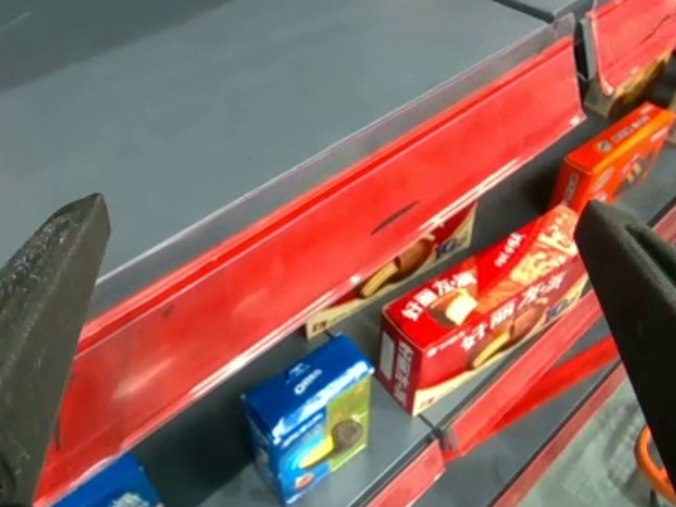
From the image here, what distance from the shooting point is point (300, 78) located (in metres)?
0.244

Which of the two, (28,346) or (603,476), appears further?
(603,476)

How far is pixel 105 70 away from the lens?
0.815ft

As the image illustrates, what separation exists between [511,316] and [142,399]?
486 mm

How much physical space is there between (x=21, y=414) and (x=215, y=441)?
53.4 centimetres

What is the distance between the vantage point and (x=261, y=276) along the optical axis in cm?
19.4

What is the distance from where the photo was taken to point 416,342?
0.539 m

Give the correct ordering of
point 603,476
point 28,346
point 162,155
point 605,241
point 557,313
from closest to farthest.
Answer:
point 28,346
point 605,241
point 162,155
point 557,313
point 603,476

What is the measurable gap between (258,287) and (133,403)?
5.2 centimetres

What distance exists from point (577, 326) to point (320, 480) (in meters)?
0.359

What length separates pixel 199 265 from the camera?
0.596 feet

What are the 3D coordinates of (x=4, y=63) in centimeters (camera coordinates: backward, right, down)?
(-25.2, -14.4, -8.2)

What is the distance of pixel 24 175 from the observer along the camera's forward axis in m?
0.205

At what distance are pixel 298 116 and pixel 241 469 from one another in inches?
17.20

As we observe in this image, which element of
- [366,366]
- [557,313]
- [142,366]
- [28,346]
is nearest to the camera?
[28,346]

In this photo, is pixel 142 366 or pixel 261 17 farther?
pixel 261 17

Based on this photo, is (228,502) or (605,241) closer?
(605,241)

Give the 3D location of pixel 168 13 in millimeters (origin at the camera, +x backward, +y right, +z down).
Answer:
(-281, -81, -113)

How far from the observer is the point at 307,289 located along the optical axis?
0.206 meters

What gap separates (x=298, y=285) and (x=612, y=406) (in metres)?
1.157

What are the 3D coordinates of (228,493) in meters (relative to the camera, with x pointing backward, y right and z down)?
(-0.556, -0.102, 0.223)

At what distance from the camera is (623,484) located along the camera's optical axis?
109.7cm

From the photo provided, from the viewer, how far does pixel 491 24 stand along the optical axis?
27.3 centimetres
